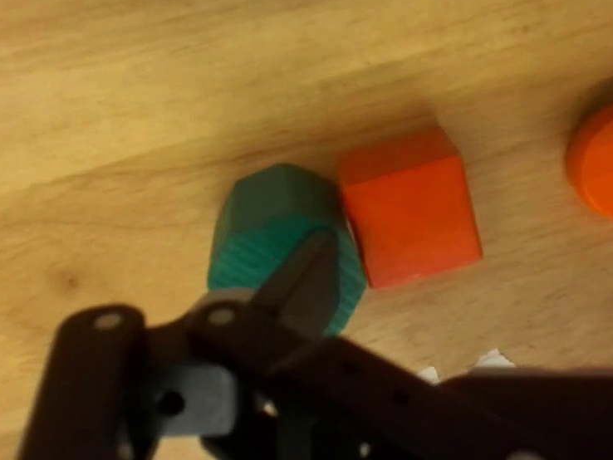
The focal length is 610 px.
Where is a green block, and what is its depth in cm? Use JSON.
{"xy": [281, 203], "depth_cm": 15.4}
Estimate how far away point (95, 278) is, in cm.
18.7
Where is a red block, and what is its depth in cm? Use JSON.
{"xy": [418, 218], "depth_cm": 15.7}
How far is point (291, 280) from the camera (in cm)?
12.2
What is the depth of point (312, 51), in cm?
17.1
